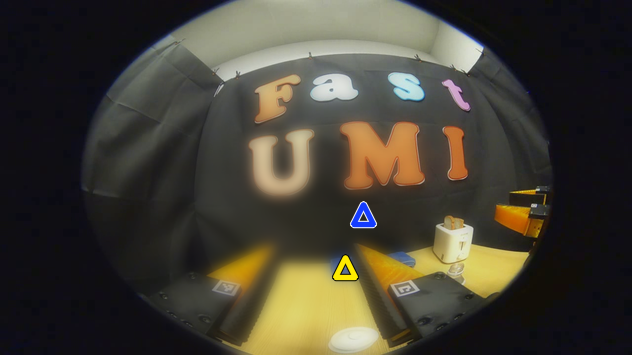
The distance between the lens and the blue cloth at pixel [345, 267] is 548 mm.
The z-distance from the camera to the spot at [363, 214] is 617 mm.
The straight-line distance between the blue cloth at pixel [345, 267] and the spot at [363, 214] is 259 mm.
